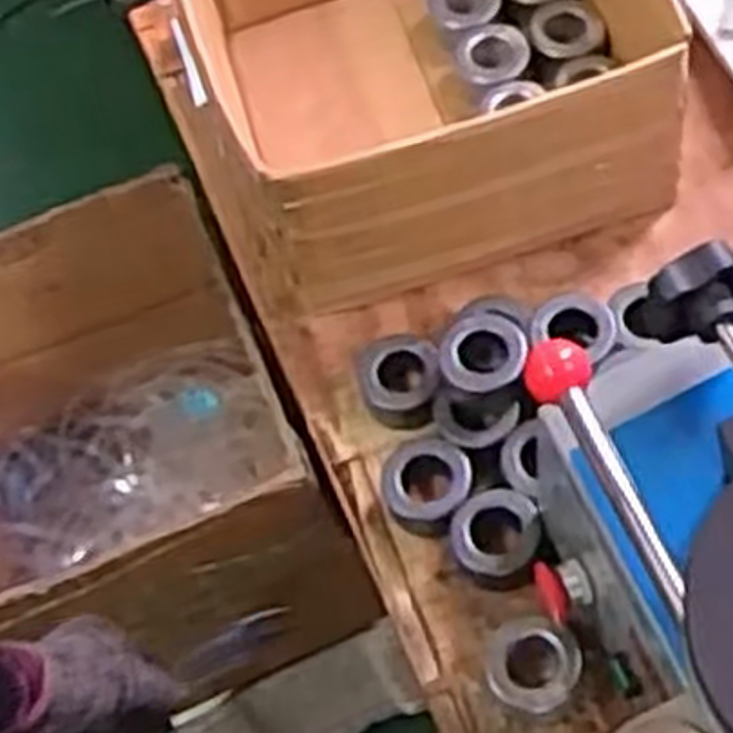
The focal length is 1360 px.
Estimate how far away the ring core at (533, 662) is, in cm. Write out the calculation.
Opposite edges: (534, 617), (534, 719)
True span: about 6.6 cm
Span in pixels = 719 - 617 = 102 px
Depth = focal length * true span / span in pixels = 1360 * 6.6 / 102 = 88.0 cm
